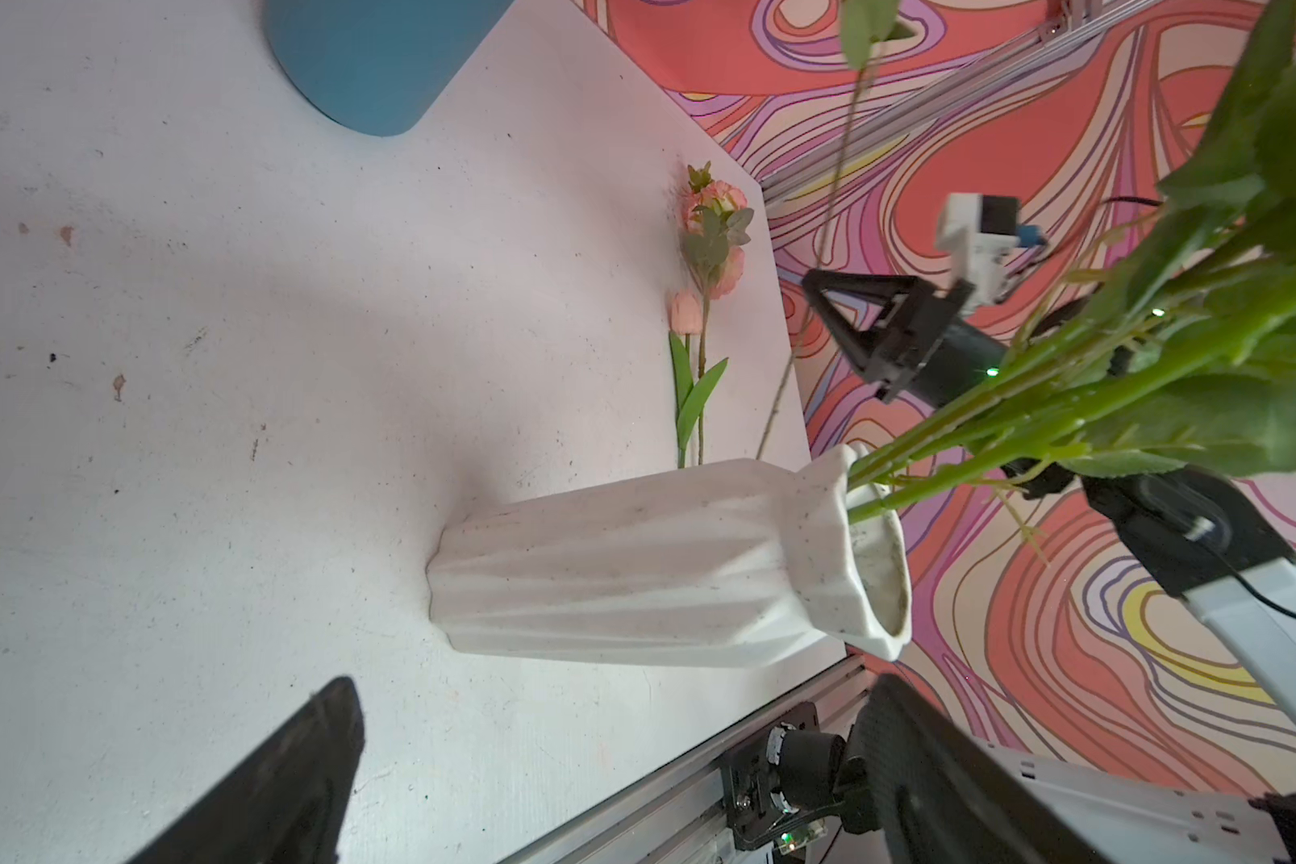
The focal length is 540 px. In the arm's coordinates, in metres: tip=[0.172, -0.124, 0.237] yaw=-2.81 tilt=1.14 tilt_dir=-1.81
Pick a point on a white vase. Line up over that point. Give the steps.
White vase: pixel (702, 565)
Going straight down, the gripper lands at: (205, 672)
Gap right in the picture ≈ 0.094 m
Gap up in the picture ≈ 0.034 m
Picture right, in the arm's axes = (cos(yaw), sin(yaw)) = (cos(-2.81), sin(-2.81)) = (-0.946, -0.326)
Picture up, in the arm's axes = (-sin(yaw), cos(yaw)) = (0.326, -0.946)
Move = gap right × picture right + gap up × picture up = 0.094 × (-0.946, -0.326) + 0.034 × (0.326, -0.946) = (-0.078, -0.063) m
Target = tip + move = (0.172, -0.124) + (-0.078, -0.063) = (0.094, -0.187) m
Distance to move = √((-0.078)² + (-0.063)²) = 0.100 m
Lined up before the move (within 0.02 m)? 0.100 ≥ 0.02, so no
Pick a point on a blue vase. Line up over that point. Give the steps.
Blue vase: pixel (385, 1)
Going straight down, the gripper lands at: (205, 672)
Gap right in the picture ≈ -0.019 m (measured parallel to the ground, though from here the point appears right of the landing spot)
Gap up in the picture ≈ 0.291 m
Picture right, in the arm's axes = (cos(yaw), sin(yaw)) = (cos(-2.81), sin(-2.81)) = (-0.946, -0.326)
Picture up, in the arm's axes = (-sin(yaw), cos(yaw)) = (0.326, -0.946)
Move = gap right × picture right + gap up × picture up = -0.019 × (-0.946, -0.326) + 0.291 × (0.326, -0.946) = (0.113, -0.269) m
Target = tip + move = (0.172, -0.124) + (0.113, -0.269) = (0.285, -0.393) m
Distance to move = √(0.113² + (-0.269)²) = 0.292 m
Lined up before the move (within 0.02 m)? 0.292 ≥ 0.02, so no
